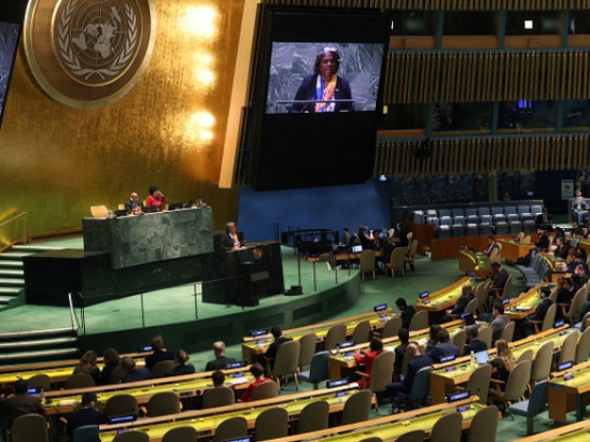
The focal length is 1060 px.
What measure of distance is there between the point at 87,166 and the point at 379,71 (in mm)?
7279

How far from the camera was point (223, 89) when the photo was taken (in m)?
25.3

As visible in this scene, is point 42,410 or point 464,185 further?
point 464,185

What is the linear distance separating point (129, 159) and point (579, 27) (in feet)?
45.1

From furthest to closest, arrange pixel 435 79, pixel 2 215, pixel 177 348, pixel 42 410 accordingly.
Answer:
pixel 435 79 → pixel 2 215 → pixel 177 348 → pixel 42 410

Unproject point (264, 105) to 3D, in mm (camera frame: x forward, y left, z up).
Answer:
(23719, 670, 2562)

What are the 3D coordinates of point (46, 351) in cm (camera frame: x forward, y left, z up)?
(1703, 387, -204)

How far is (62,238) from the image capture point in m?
22.6

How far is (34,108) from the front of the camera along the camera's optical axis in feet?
70.5

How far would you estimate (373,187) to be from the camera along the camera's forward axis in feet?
96.8

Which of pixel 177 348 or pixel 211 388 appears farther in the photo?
pixel 177 348

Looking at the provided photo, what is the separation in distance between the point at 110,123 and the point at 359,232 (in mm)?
7046

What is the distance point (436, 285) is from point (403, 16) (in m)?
8.29

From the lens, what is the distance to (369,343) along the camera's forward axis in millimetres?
14257

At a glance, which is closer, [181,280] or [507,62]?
[181,280]

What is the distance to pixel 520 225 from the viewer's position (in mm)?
30145

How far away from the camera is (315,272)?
23053mm

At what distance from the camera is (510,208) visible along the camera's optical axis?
3076cm

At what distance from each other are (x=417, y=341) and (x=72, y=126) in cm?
1047

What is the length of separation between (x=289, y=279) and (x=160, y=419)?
11182mm

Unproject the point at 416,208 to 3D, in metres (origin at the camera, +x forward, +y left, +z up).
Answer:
(30.22, -3.47, 0.37)

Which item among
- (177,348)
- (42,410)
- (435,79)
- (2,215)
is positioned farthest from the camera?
(435,79)

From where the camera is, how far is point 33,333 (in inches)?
680
